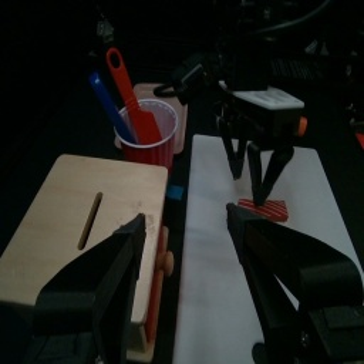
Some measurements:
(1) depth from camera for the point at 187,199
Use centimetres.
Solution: 40.5cm.
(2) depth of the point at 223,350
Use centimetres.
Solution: 27.2cm.
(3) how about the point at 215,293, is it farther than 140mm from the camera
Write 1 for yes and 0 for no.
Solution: 1
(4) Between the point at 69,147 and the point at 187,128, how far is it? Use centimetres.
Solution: 26.8cm.
